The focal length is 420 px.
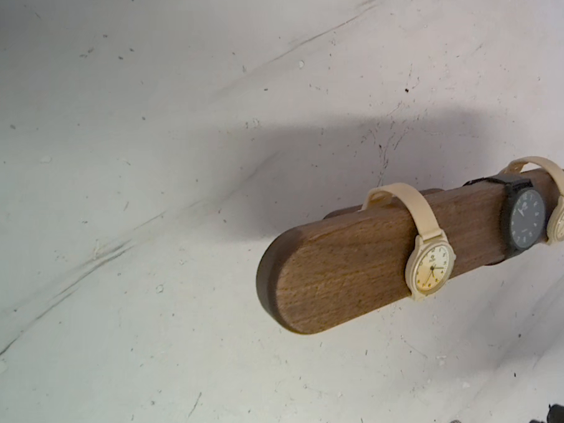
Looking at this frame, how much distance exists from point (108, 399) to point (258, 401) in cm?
8.3

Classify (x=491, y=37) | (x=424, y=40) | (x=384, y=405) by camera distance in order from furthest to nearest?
(x=491, y=37) > (x=424, y=40) > (x=384, y=405)

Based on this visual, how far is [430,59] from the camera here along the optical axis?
346 millimetres

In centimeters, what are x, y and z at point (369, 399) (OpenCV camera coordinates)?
(6.6, 13.1, 30.3)

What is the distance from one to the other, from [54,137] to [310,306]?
0.16 metres

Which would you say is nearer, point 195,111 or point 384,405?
point 195,111

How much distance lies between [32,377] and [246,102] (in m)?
0.18

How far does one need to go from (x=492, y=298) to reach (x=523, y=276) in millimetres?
50

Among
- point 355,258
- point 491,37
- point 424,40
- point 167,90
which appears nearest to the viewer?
point 355,258

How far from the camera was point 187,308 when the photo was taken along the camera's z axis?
26.5 centimetres

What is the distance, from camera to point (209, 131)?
0.28 m

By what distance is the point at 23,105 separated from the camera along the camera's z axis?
0.809 feet

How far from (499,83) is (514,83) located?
2.3 cm

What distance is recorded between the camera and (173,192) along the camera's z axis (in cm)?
26.7

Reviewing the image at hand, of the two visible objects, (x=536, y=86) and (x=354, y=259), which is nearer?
(x=354, y=259)

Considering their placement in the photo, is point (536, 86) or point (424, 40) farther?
point (536, 86)

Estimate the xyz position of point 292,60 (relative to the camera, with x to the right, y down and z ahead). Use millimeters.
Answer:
(10, -98, 300)

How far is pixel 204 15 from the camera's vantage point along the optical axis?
11.08 inches

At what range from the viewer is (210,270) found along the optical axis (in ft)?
0.89

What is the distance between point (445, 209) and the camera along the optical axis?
0.23 m

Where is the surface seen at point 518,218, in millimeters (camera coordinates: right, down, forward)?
(153, 4, 247)

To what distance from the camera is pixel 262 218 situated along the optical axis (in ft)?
0.93

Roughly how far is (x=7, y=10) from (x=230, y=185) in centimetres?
13.3
